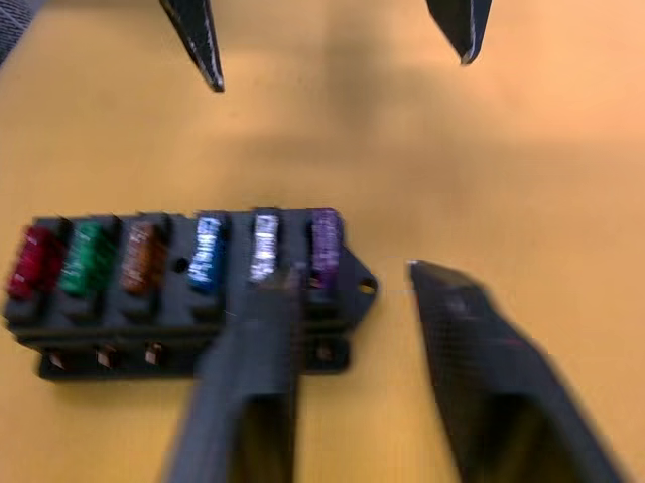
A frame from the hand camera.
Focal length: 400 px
point-to-point distance the point at (122, 263)–the point at (253, 221) (m):
0.04
point-to-point distance the point at (180, 313)–the point at (29, 38) (m):
0.22
point-to-point distance the point at (360, 294)–the point at (183, 349) (m):
0.06
the point at (253, 221) depth from viewpoint (m):
0.12
the point at (183, 349) depth value (m):
0.12
